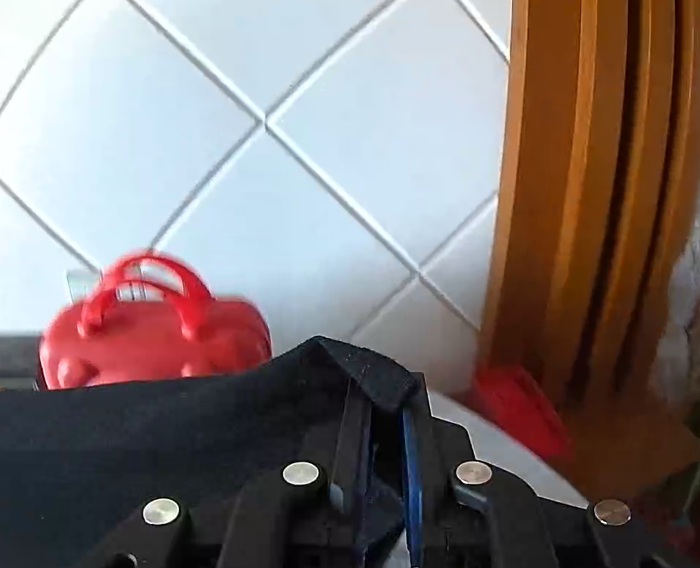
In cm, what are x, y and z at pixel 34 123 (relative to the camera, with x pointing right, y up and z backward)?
(-56.8, 27.5, -62.4)

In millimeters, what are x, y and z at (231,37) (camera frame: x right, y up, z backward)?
(-201, 398, -643)

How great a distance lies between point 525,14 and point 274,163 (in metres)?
0.48

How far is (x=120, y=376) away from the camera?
0.45 meters

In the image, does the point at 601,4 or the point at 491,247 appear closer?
the point at 601,4

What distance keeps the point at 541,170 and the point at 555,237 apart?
0.13 metres

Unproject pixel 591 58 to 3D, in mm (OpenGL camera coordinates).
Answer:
(383, 362, -586)

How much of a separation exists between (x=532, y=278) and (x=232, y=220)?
1.812 feet

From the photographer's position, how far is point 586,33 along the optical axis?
57.6 cm

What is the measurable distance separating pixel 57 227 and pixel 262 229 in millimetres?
400

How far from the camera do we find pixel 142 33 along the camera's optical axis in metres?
0.61

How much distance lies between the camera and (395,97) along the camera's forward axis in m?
0.73

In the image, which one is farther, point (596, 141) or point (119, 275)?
point (596, 141)

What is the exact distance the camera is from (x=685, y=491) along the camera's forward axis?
0.92 m

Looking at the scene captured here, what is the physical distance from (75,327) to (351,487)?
50.2 centimetres

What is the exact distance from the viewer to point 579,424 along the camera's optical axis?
0.92 metres

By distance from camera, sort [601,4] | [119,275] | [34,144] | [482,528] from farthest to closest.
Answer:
1. [34,144]
2. [601,4]
3. [119,275]
4. [482,528]

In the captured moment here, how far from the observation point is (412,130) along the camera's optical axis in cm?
76.6

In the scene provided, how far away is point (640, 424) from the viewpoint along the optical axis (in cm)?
89.2

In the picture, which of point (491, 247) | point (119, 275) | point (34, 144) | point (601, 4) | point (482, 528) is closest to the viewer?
point (482, 528)

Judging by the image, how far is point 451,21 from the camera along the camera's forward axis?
69.0 cm

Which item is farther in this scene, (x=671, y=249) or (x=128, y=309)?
(x=671, y=249)

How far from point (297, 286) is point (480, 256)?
371 millimetres
